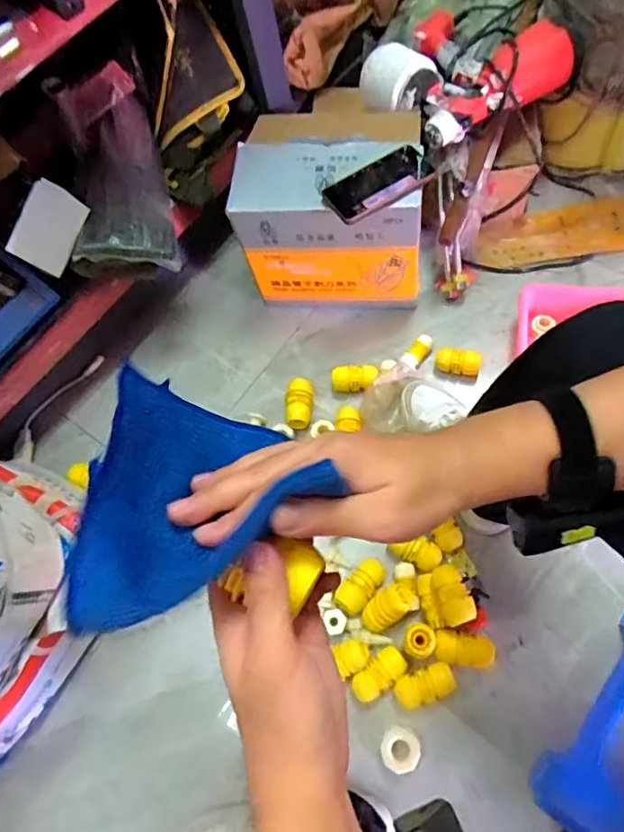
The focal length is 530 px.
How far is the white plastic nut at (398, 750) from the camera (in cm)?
71.9
